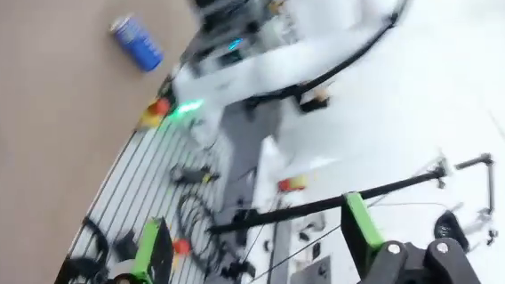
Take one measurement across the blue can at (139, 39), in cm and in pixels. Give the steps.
True size ~ 6.1 cm
Opposite edges: (126, 51), (148, 33)
Apparent size = sqrt((148 - 126)**2 + (51 - 33)**2) = 28 px
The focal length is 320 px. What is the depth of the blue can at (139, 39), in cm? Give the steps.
Depth = focal length * true size / apparent size = 320 * 6.1 / 28 = 69.7 cm
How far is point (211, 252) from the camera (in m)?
0.96
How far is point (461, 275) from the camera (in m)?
0.07
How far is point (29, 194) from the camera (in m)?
0.38
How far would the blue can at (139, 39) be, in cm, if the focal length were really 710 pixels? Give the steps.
Depth = focal length * true size / apparent size = 710 * 6.1 / 28 = 154.7 cm
